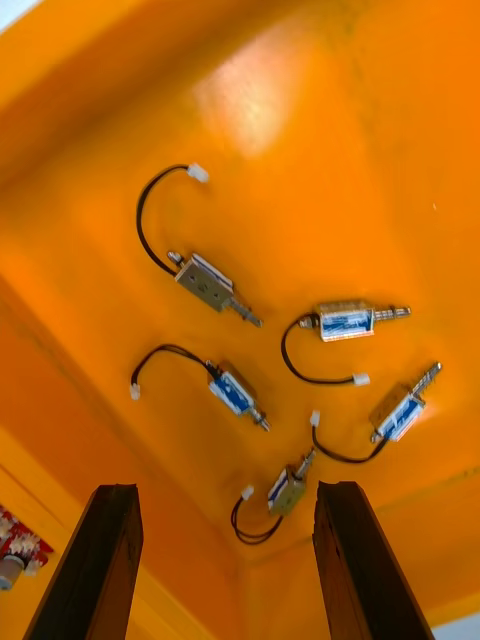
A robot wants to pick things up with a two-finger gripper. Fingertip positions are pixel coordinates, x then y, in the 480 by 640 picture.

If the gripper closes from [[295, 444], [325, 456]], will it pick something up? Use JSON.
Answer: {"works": true}

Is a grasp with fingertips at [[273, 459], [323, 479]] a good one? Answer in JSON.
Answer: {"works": true}

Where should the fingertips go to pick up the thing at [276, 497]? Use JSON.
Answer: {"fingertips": [[270, 466], [316, 486]]}

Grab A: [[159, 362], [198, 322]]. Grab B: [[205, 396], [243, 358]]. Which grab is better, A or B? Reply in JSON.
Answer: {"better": "B", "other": "misses"}

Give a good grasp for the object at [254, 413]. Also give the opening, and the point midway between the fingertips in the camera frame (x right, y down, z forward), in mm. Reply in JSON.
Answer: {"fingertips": [[211, 406], [260, 369]], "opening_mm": 39, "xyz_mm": [3, 46, 234]}

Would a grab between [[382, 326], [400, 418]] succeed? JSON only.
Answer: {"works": false, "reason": "misses"}

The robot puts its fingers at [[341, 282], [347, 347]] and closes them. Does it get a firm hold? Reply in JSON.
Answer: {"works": true}

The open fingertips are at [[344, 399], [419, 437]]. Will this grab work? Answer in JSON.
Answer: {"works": true}

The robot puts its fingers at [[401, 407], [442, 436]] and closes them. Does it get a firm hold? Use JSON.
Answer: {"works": false, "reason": "finger_hits_object"}

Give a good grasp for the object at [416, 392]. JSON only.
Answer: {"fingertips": [[357, 400], [417, 427]]}

